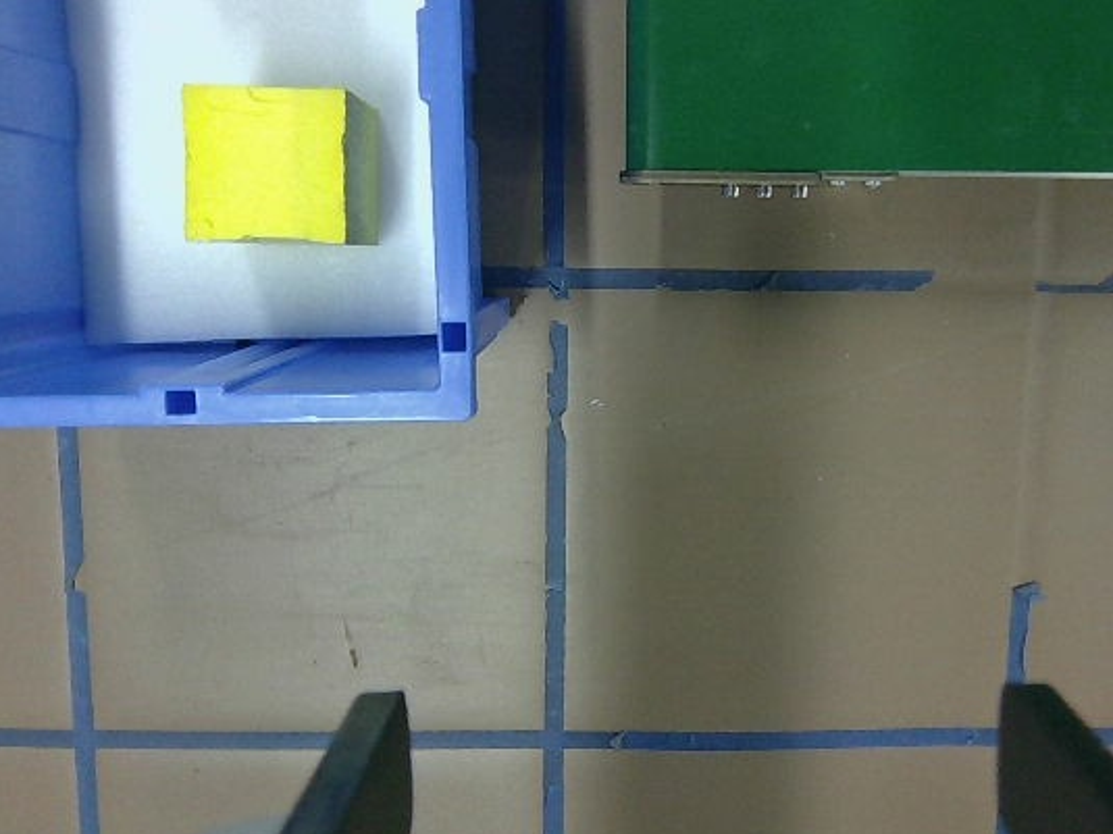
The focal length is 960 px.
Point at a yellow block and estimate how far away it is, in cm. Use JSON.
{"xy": [275, 163], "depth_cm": 38.2}
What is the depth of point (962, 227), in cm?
47.2
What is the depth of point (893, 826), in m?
0.51
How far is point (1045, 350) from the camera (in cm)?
48.0
